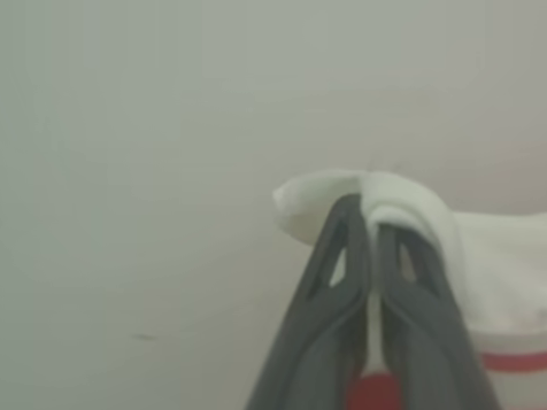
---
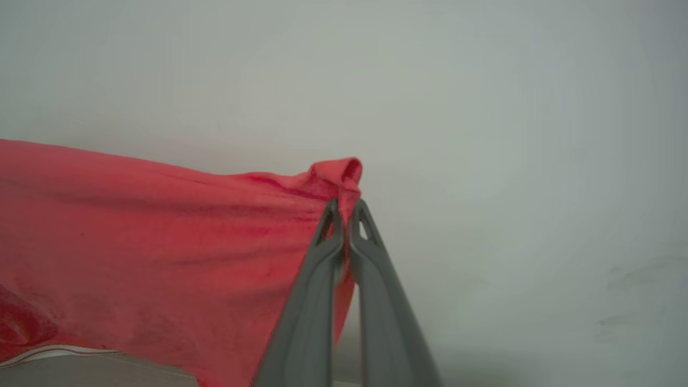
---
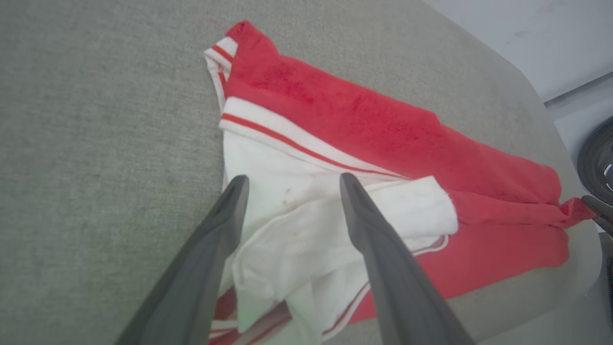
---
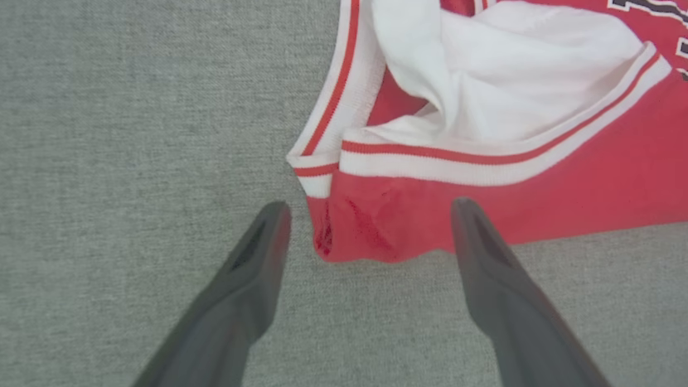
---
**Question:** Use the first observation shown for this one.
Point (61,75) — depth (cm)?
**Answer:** 26.8

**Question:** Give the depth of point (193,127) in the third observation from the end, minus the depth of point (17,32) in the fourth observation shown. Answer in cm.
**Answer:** 11.3

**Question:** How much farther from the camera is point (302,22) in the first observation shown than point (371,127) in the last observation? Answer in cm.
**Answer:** 10.8

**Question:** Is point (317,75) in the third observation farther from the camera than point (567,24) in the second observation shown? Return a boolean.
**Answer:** False

